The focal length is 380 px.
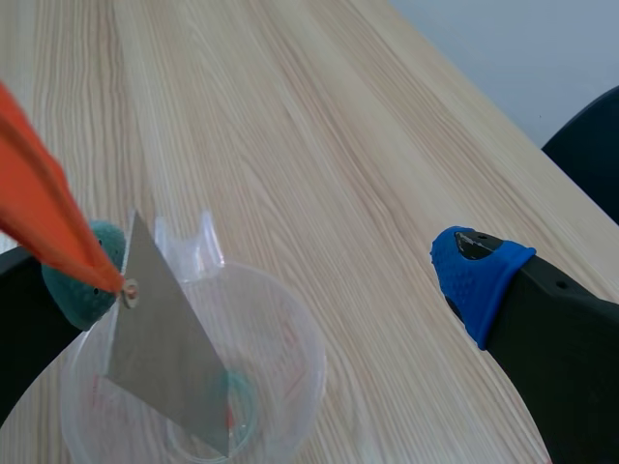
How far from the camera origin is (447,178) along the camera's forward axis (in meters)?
0.366

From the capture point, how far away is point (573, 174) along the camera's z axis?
0.457m

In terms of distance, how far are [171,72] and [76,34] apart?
11.9 centimetres

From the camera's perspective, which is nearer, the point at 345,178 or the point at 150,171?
the point at 150,171

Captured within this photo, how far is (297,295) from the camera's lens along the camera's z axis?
26.7 cm

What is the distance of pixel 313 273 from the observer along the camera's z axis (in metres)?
0.280

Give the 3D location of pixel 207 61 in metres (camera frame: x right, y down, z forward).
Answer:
(-0.119, -0.185, 0.413)

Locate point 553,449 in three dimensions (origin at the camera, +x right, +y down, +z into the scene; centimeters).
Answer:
(4.7, 4.4, 7.4)

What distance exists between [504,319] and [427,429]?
174mm

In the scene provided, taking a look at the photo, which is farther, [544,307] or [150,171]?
[150,171]

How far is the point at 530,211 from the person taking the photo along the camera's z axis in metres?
0.359

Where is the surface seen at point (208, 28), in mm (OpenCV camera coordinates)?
(-130, -244, 453)

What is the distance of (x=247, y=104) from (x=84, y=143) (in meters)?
0.151

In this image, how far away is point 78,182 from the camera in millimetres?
292

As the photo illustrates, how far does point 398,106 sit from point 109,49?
1.043ft

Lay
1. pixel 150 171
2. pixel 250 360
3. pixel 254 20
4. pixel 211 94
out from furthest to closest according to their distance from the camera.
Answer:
pixel 254 20 > pixel 211 94 > pixel 150 171 > pixel 250 360

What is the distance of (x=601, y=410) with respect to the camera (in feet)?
0.207

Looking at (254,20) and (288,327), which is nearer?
(288,327)

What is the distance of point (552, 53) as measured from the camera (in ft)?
2.290

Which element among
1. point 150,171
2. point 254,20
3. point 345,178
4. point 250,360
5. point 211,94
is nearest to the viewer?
point 250,360

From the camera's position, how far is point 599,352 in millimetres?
63

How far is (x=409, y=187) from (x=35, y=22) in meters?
0.433

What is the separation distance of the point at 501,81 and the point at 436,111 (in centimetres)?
46.9
